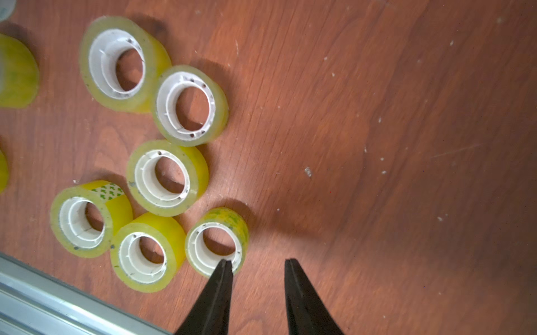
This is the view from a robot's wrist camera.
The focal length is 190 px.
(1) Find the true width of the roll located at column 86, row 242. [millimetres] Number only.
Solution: 43
